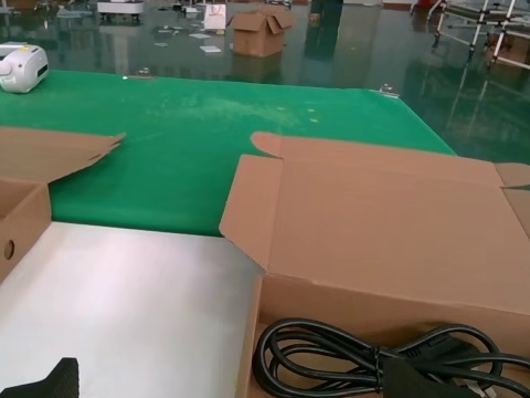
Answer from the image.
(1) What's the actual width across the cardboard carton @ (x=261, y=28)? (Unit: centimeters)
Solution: about 44.3 centimeters
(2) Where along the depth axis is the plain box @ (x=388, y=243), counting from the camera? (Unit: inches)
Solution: about 14.6 inches
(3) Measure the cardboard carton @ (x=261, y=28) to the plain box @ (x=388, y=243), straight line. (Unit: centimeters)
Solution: about 341.3 centimeters
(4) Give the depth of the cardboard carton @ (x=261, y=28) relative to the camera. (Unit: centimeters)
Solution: about 347.4 centimeters
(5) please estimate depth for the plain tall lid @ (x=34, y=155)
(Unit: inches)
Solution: about 23.0 inches
